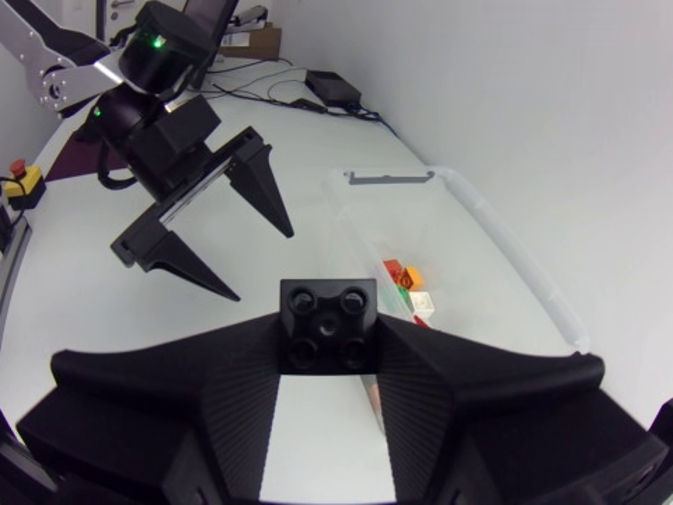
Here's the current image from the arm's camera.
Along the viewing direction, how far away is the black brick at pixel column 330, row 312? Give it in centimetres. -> The camera is 9.6 centimetres from the black brick at pixel column 330, row 312.
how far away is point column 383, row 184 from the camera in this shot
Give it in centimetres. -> I'd estimate 36.5 centimetres.
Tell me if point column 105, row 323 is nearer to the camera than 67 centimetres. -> Yes.
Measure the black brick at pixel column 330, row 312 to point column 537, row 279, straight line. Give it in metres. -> My estimate is 0.282 metres.
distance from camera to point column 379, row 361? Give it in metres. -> Close to 0.092 metres.
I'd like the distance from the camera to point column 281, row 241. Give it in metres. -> Maybe 0.485 metres.
